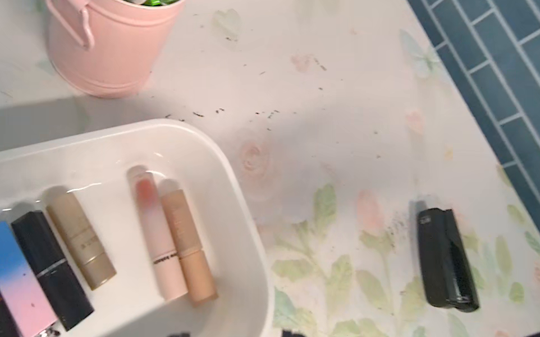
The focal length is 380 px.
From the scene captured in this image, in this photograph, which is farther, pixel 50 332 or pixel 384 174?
pixel 384 174

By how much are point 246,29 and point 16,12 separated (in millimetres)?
235

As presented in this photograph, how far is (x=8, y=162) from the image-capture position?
0.211 metres

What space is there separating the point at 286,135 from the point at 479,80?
41.9 cm

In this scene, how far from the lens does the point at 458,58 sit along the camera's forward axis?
26.11 inches

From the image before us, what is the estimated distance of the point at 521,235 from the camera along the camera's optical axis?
61.2 centimetres

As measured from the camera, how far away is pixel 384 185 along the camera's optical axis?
0.477 metres

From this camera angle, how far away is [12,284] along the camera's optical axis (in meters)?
0.228

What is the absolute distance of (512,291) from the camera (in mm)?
552

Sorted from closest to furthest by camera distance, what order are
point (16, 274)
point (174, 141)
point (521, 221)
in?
point (16, 274)
point (174, 141)
point (521, 221)

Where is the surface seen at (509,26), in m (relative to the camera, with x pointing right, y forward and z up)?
(0.362, 0.595, 0.207)

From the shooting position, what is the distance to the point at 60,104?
290 mm

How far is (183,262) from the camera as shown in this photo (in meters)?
0.300

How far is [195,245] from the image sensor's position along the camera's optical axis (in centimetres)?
30.5

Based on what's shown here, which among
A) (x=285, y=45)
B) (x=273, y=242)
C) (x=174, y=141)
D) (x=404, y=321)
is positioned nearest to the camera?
(x=174, y=141)

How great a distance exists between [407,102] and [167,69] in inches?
14.26

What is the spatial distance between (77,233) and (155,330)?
9.0 centimetres

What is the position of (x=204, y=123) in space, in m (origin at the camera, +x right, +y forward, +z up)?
(-0.066, 0.362, 0.042)

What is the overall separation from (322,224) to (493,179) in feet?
1.191

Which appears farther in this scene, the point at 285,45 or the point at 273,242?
the point at 285,45

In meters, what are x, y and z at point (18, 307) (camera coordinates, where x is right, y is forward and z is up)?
(-0.154, 0.227, -0.079)

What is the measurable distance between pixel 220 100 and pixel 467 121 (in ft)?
1.474

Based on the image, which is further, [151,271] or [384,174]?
[384,174]
